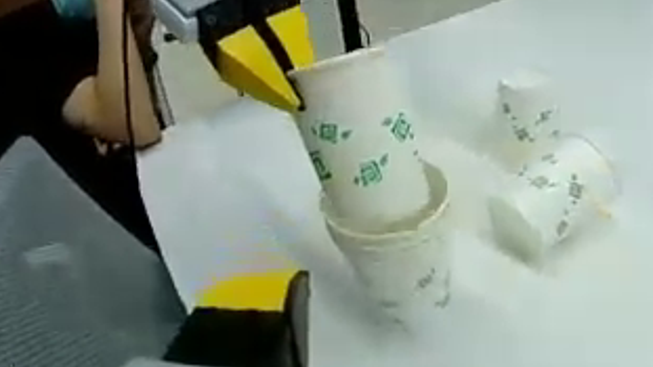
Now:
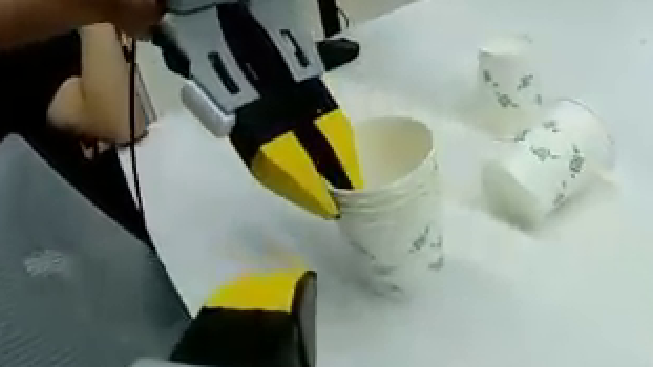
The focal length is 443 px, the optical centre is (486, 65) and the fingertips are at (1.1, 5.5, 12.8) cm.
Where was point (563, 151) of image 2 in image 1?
[560, 178]
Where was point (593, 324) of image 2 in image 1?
[588, 358]
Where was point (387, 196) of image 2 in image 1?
[394, 236]
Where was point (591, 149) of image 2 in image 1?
[593, 183]
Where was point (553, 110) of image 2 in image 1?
[562, 144]
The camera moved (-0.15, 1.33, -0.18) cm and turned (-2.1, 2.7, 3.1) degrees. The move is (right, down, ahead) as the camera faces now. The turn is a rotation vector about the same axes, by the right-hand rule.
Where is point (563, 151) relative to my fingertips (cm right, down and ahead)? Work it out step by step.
In image 1: (560, 178)
Lens distortion: too large to triangulate
Depth by eye ≈ 31.0 cm
Right of the camera ≈ 5.5 cm
Down from the camera ≈ 6.2 cm
Offset = (right, down, depth) - fingertips = (5.5, 6.2, 31.0) - (1.1, 5.5, 12.8) = (4.4, 0.7, 18.2) cm
Between the fingers? no
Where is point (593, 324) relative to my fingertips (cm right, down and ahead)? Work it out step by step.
In image 1: (588, 358)
Lens distortion: too large to triangulate
Depth by eye ≈ 22.6 cm
Right of the camera ≈ 6.3 cm
Down from the camera ≈ 15.5 cm
Offset = (right, down, depth) - fingertips = (6.3, 15.5, 22.6) - (1.1, 5.5, 12.8) = (5.2, 10.0, 9.8) cm
Between the fingers? no
